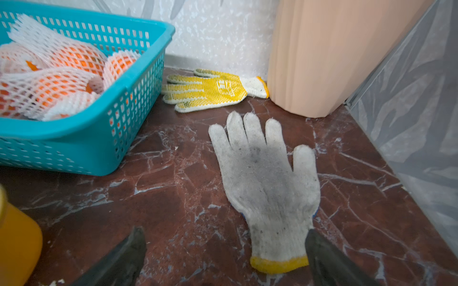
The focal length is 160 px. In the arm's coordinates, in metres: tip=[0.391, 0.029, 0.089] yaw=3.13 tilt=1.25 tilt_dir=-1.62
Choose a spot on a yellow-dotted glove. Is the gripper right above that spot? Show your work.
Yellow-dotted glove: pixel (210, 89)
Going straight down, the gripper lands at: (216, 266)
Offset right in the picture ≈ -0.024 m
Offset up in the picture ≈ 0.285 m
Picture right, in the arm's axes = (cos(yaw), sin(yaw)) = (cos(3.13), sin(3.13)) = (-1.000, 0.012)
Picture up, in the arm's axes = (-sin(yaw), cos(yaw)) = (-0.012, -1.000)
Move = offset right * picture right + offset up * picture up = -0.024 * (-1.000, 0.012) + 0.285 * (-0.012, -1.000) = (0.021, -0.285) m
Target = tip + move = (0.391, 0.029) + (0.021, -0.285) = (0.412, -0.256) m
Length of the move = sqrt(0.021^2 + (-0.285)^2) = 0.286 m
Lined up (within 0.02 m)? 0.286 >= 0.02, so no
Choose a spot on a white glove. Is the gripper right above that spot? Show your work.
White glove: pixel (265, 183)
Going straight down, the gripper lands at: (216, 266)
Offset right in the picture ≈ 0.059 m
Offset up in the picture ≈ 0.083 m
Picture right, in the arm's axes = (cos(yaw), sin(yaw)) = (cos(3.13), sin(3.13)) = (-1.000, 0.012)
Picture up, in the arm's axes = (-sin(yaw), cos(yaw)) = (-0.012, -1.000)
Move = offset right * picture right + offset up * picture up = 0.059 * (-1.000, 0.012) + 0.083 * (-0.012, -1.000) = (-0.060, -0.082) m
Target = tip + move = (0.391, 0.029) + (-0.060, -0.082) = (0.331, -0.053) m
Length of the move = sqrt((-0.060)^2 + (-0.082)^2) = 0.102 m
Lined up (within 0.02 m)? 0.102 >= 0.02, so no
